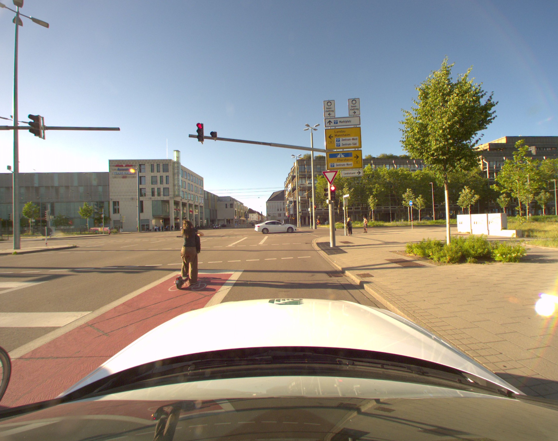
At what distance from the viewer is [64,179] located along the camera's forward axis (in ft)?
195

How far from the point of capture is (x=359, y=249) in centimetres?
957

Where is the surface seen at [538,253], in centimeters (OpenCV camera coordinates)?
(798, 106, 653)

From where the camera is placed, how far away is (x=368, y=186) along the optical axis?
2445 inches

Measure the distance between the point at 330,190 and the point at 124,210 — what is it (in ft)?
195

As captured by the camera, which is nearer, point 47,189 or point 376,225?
point 376,225

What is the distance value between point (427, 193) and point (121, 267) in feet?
225

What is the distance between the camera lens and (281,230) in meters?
24.1

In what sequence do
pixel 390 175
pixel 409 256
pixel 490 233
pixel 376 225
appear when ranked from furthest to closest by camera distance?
pixel 390 175, pixel 376 225, pixel 490 233, pixel 409 256

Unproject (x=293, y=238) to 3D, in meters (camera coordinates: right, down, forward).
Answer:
(0.85, 1.52, 16.43)

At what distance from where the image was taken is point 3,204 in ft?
190

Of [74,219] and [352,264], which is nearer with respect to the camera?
[352,264]

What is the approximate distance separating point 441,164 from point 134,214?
72332mm

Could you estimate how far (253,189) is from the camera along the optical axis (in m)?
34.3

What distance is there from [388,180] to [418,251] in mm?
54367

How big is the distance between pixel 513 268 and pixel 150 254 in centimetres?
1286

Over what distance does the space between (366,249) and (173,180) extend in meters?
66.2

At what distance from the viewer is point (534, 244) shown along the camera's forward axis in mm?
8178

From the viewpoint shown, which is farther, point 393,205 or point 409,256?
point 393,205

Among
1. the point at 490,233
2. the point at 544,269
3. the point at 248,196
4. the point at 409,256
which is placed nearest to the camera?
the point at 544,269

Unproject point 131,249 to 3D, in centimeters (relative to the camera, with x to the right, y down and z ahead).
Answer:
(-860, 171, 1182)

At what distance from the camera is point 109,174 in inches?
2373

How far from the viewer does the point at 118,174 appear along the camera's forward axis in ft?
198
